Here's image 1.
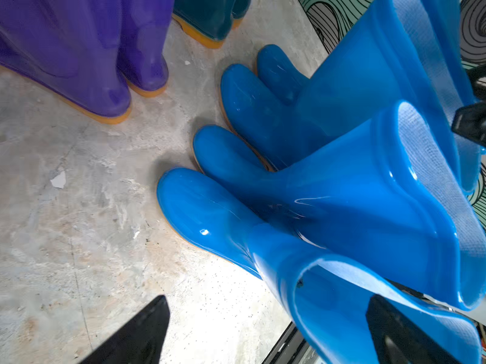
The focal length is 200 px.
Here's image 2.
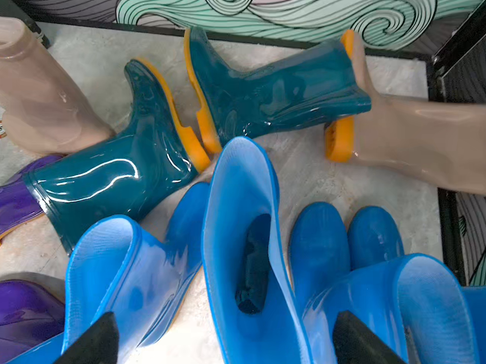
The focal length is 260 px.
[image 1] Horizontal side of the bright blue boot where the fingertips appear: left
